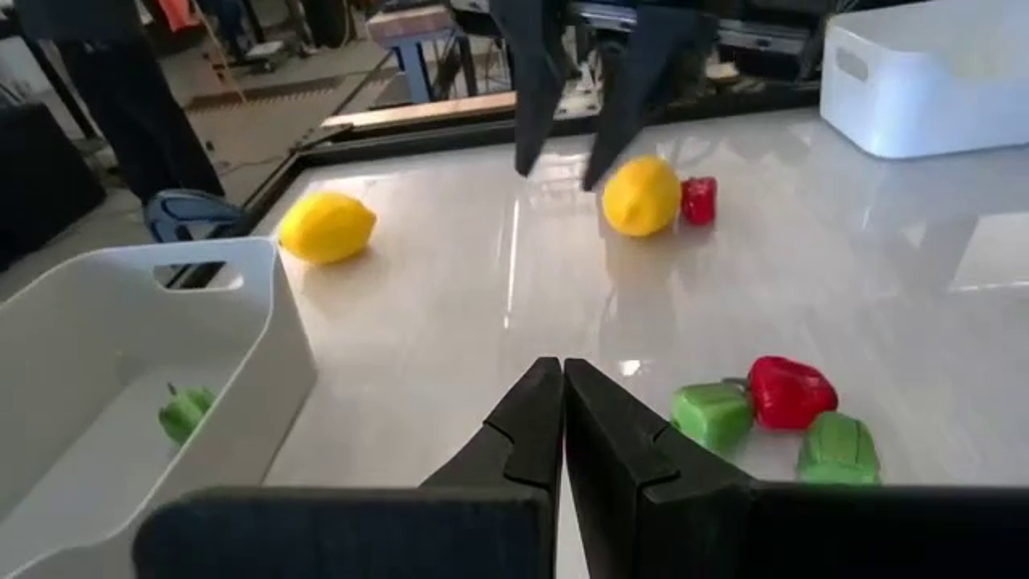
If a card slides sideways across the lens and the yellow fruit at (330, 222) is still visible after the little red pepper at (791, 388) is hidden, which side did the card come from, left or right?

Right.

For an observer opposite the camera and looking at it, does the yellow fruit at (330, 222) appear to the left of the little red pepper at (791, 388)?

No.

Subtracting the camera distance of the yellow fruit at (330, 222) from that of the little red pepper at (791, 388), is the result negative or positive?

Negative.

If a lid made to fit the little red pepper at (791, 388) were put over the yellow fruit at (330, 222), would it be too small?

Yes.

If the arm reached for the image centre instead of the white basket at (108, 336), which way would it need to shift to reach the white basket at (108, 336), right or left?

Left.

